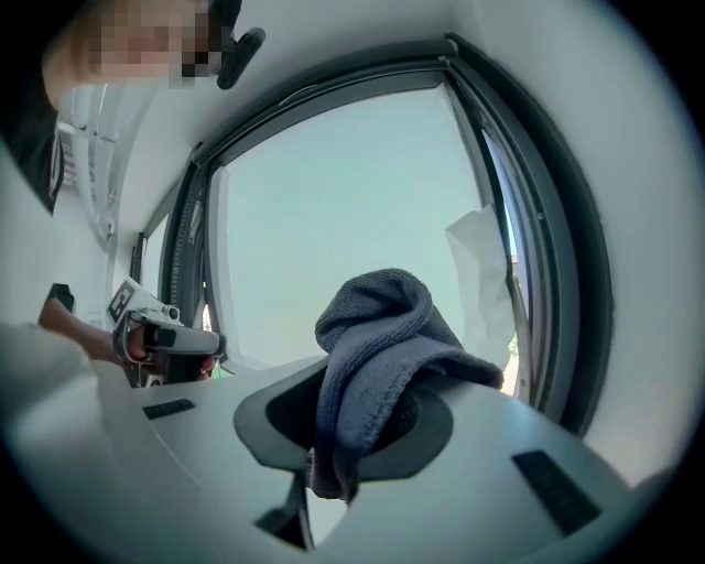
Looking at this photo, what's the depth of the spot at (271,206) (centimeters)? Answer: Its depth is about 39.6 cm.
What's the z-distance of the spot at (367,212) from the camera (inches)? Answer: 13.1 in, roughly.
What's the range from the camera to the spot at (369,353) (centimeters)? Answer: About 7.3 cm from the camera.
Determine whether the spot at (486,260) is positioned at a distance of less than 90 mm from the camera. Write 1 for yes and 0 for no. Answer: 0
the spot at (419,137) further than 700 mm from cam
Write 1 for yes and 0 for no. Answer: 0
